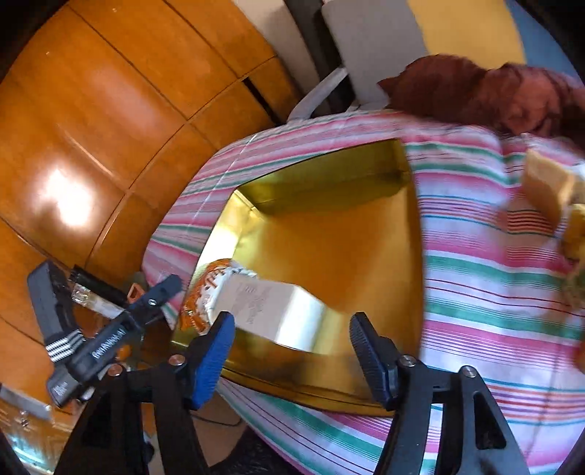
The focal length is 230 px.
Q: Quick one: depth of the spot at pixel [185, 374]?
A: I'd estimate 0.069 m.
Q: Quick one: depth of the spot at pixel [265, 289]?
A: I'd estimate 0.198 m.
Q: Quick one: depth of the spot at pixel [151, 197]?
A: I'd estimate 0.733 m.
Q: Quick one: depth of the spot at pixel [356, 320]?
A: I'd estimate 0.105 m.
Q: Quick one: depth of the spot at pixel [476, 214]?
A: I'd estimate 0.172 m.
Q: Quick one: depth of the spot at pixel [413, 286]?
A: I'd estimate 0.182 m.
